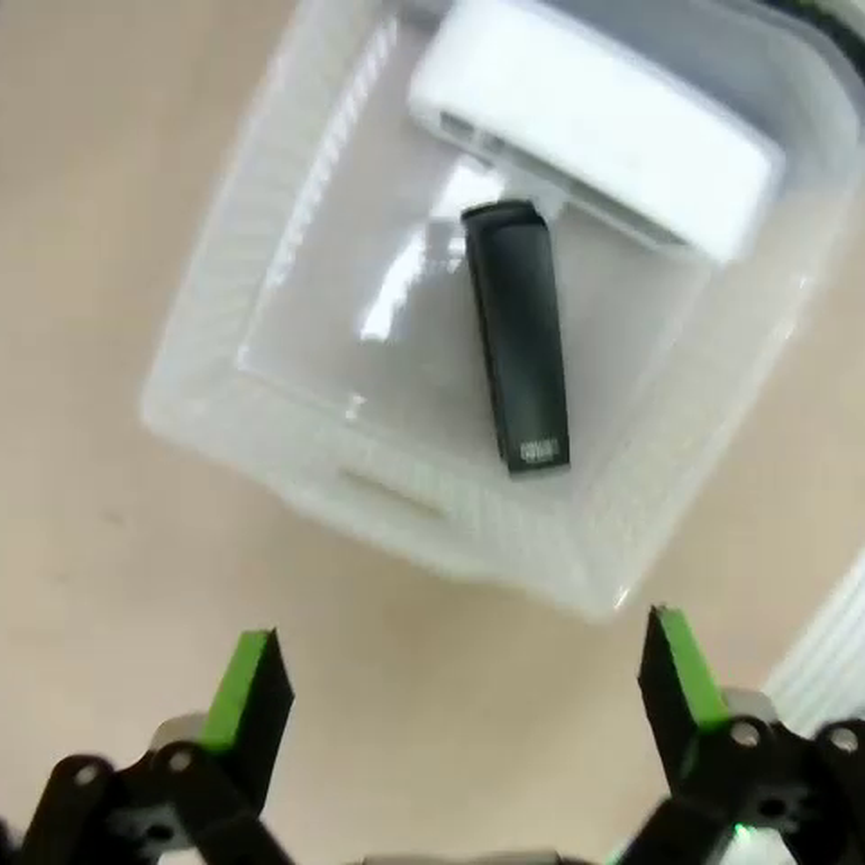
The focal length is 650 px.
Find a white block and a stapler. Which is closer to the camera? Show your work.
White block: pixel (600, 118), depth ≈ 20.4 cm
Stapler: pixel (519, 361), depth ≈ 27.4 cm
Compare the depths: 20.4 < 27.4
Closer to the camera: white block
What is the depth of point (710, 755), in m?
0.084
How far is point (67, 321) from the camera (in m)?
0.309
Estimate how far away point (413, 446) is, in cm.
31.9
